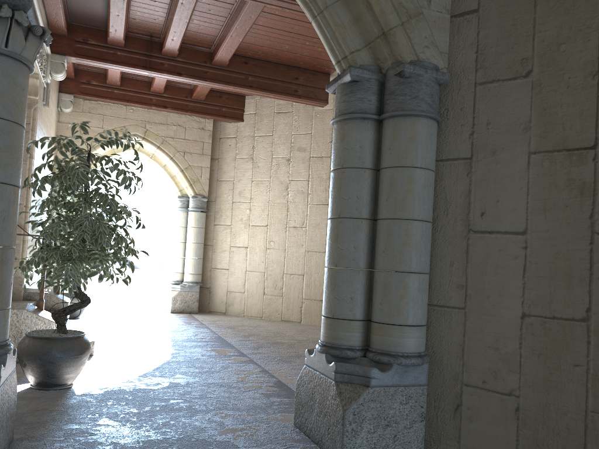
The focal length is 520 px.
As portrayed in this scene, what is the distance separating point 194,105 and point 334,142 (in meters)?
5.65

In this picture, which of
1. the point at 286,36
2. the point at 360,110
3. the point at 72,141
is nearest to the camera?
the point at 360,110

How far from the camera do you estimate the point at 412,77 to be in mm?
2294

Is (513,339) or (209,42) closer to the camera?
(513,339)

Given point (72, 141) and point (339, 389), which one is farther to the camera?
point (72, 141)

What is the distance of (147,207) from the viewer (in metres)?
9.30

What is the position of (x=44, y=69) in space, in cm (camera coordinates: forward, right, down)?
(523, -258, -181)

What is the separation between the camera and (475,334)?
228 centimetres

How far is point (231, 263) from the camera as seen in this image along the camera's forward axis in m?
7.82

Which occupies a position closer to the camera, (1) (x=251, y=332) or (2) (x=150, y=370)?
(2) (x=150, y=370)

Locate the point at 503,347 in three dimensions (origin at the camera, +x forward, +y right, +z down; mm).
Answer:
(2199, 865, 420)

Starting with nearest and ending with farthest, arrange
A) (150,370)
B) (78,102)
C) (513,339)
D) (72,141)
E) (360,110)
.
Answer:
(513,339) < (360,110) < (72,141) < (150,370) < (78,102)

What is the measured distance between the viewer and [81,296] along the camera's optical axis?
10.5ft

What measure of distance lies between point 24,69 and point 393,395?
1.97m

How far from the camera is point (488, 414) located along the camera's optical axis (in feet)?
7.30

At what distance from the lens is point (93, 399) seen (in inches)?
115

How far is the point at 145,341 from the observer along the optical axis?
195 inches

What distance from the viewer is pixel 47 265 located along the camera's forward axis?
3108mm

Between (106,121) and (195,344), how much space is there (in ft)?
13.0

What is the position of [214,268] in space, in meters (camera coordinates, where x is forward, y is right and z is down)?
(7.94, -1.30, 0.30)

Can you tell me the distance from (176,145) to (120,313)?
100 inches

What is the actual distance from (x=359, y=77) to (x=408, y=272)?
36.0 inches

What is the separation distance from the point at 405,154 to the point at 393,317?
0.72 m
